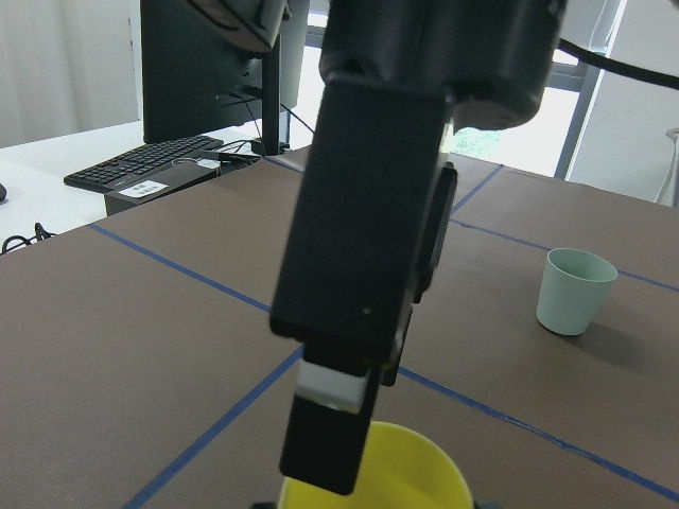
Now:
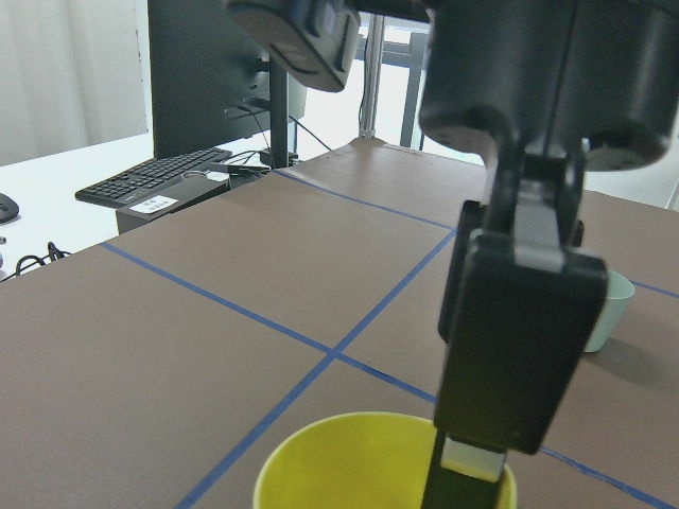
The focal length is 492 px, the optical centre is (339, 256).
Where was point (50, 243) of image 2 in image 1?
[37, 224]
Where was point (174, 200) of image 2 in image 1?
[164, 186]
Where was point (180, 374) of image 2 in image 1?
[166, 351]
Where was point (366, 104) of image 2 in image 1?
hidden
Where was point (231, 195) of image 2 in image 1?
[221, 181]
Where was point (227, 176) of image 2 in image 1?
[218, 164]
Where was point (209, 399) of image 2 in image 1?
[194, 374]
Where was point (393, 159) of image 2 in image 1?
hidden
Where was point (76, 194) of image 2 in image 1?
[65, 179]
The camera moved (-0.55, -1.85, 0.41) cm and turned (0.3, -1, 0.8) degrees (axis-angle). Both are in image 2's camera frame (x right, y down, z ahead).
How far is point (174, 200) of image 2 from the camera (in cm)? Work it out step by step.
In image 1: (164, 186)
Lens distortion: small
Corrected for the turn = (164, 186) rotated by (-0.3, 1, -0.8) degrees = (173, 191)
Disparity in y = 191 - 200 = -9 px, too small to triangulate
Depth ≈ 93.5 cm
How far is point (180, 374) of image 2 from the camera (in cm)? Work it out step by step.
In image 1: (166, 351)
Lens distortion: small
Corrected for the turn = (166, 351) rotated by (-0.3, 1, -0.8) degrees = (177, 355)
Disparity in y = 355 - 374 = -19 px
Pixels from centre = 355 - 256 = 99 px
Depth = (focal length × move down - pixels from centre × move ahead) / disparity = (492 × (-1.85) - 99 × 0.41) / (-19) = (-910.2 - 40.59) / (-19) = -950.79 / (-19) = 50.0 cm
